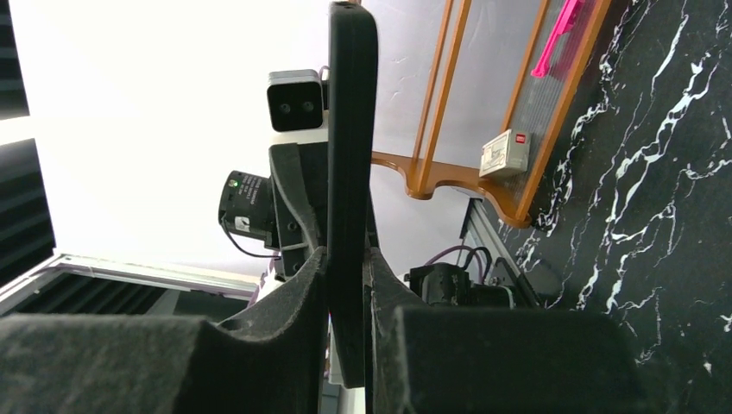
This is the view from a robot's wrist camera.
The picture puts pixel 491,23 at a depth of 66.1 centimeters.
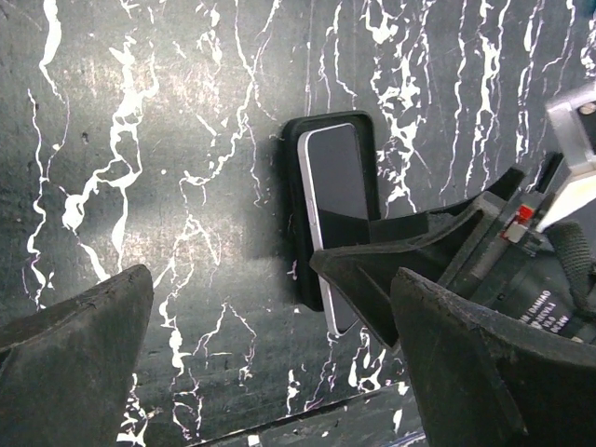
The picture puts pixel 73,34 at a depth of 21.3 centimeters.
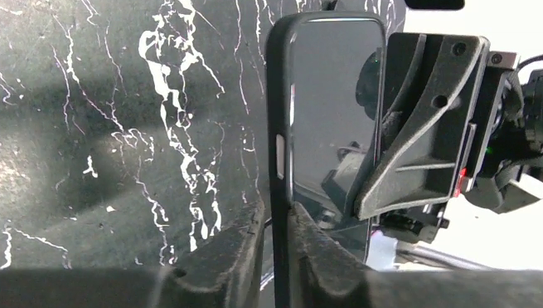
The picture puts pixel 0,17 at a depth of 19.8 centimeters.
